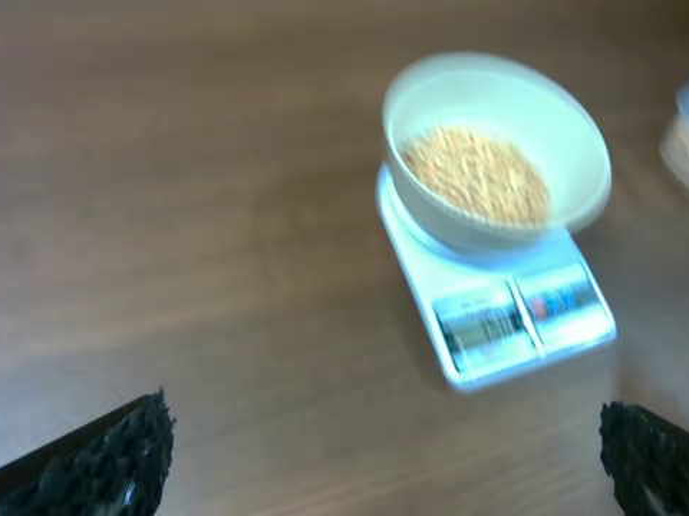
- how far forward along the tool axis is the white square scale located at [510, 303] relative to the finger tips
I need it in m. A rough figure will do. Use a full sentence.
- The approach-axis offset between the TCP and the white square scale located at [510, 303] is 0.24 metres.
- Is the bowl located at [478, 92] less than 0.9 metres from where the fingers end?
- yep
- side-to-side offset of the white square scale located at [510, 303] from fingertips
I need it in m. A rough figure will do. Use a full sentence.
- The horizontal offset in the image from the tool tip to the white square scale located at [510, 303] is 0.09 metres right.
